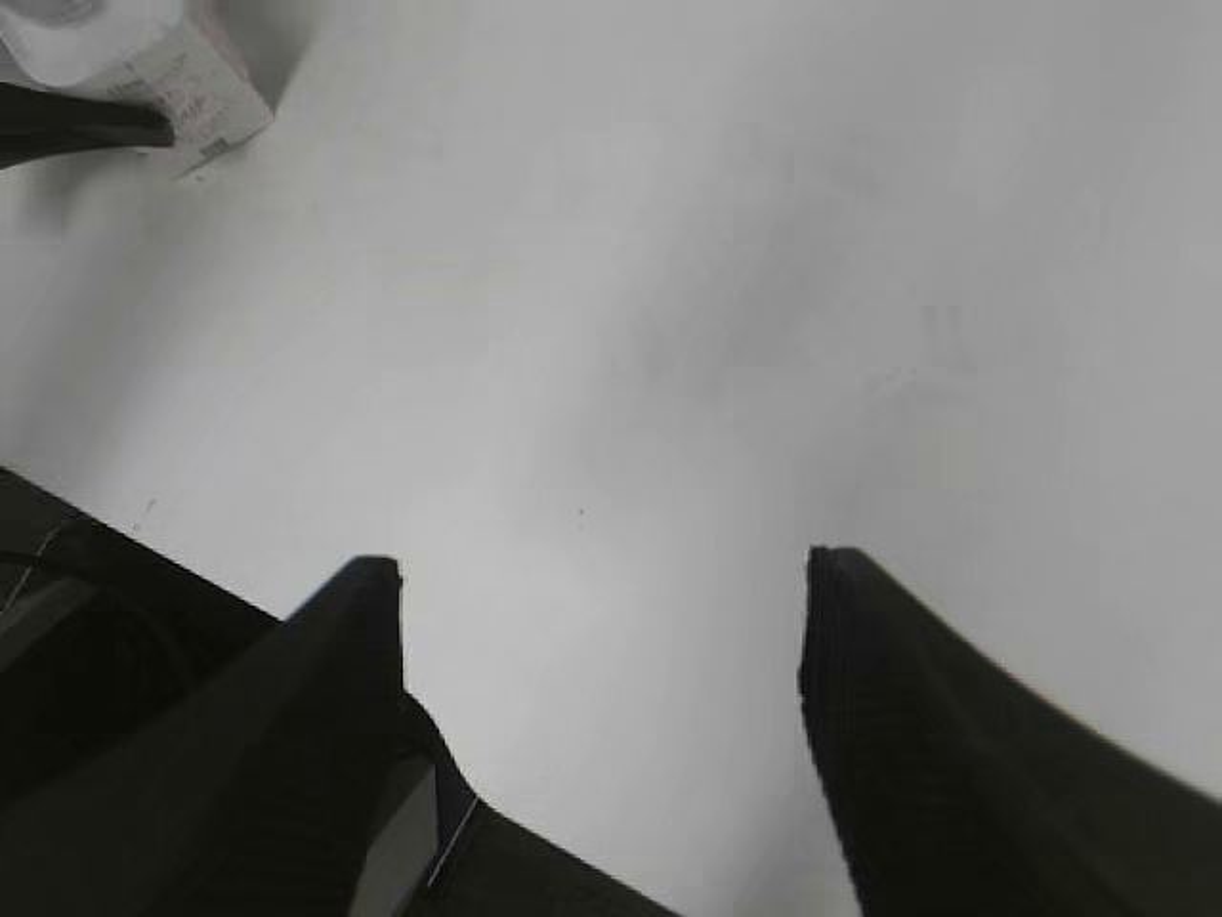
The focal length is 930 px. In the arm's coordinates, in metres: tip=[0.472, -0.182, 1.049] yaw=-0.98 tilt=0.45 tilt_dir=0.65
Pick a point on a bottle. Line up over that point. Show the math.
Bottle: pixel (144, 65)
Where the gripper would land: (611, 497)
Offset right in the picture ≈ -0.155 m
Offset up in the picture ≈ 0.149 m
Picture right, in the arm's axes = (cos(yaw), sin(yaw)) = (cos(-0.98), sin(-0.98)) = (0.557, -0.830)
Picture up, in the arm's axes = (-sin(yaw), cos(yaw)) = (0.830, 0.557)
Move = offset right × picture right + offset up × picture up = -0.155 × (0.557, -0.830) + 0.149 × (0.830, 0.557) = (0.037, 0.212) m
Goal = tip + move = (0.472, -0.182) + (0.037, 0.212) = (0.509, 0.030) m
Length of the move = √(0.037² + 0.212²) = 0.215 m
Lined up already (within 0.02 m)? 0.215 ≥ 0.02, so no
